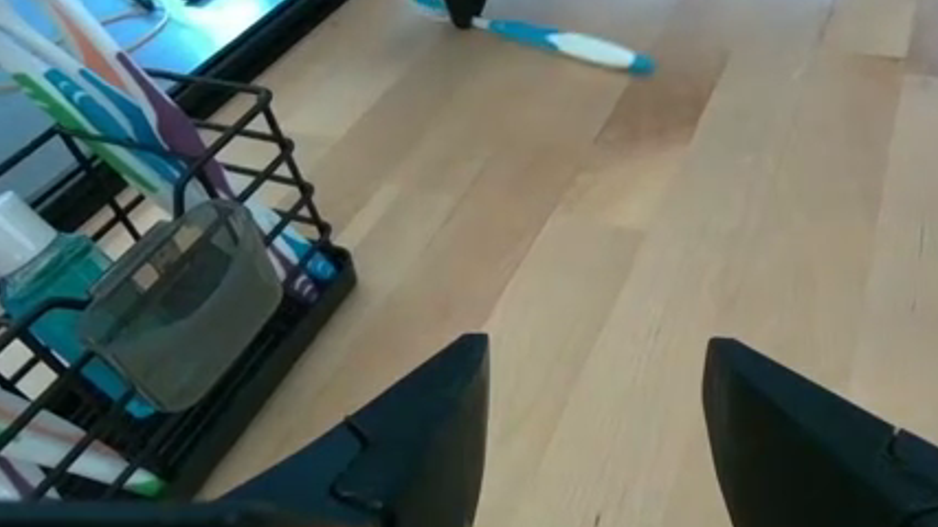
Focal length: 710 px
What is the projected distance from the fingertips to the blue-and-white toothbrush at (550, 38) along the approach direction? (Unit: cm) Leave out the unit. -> 37.1
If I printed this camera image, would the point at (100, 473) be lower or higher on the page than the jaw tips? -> lower
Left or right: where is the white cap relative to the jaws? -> left
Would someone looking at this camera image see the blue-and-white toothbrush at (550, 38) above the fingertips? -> yes
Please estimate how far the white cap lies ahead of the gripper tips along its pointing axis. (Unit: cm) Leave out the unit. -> 12.2
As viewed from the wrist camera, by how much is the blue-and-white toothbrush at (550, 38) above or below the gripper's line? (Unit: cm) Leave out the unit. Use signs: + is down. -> -2.3
